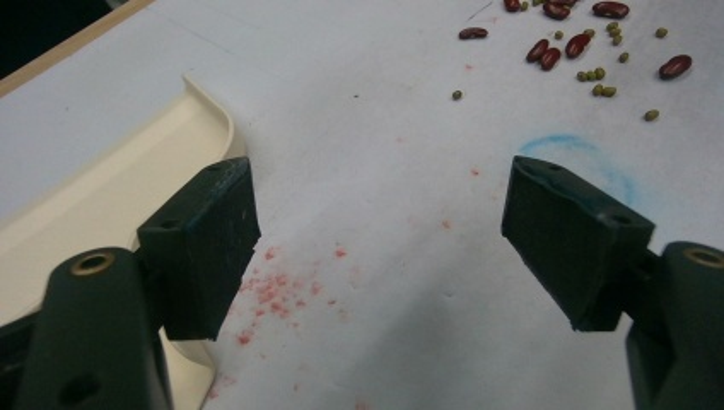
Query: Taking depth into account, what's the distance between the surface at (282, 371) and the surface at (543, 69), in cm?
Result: roughly 18.6 cm
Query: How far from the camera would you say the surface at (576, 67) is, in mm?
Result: About 184 mm.
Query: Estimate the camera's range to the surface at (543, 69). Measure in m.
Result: Estimated at 0.188 m.
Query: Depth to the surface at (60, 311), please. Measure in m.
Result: About 0.060 m.
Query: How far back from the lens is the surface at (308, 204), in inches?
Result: The depth is 6.9 in.
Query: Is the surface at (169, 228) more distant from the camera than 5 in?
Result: no
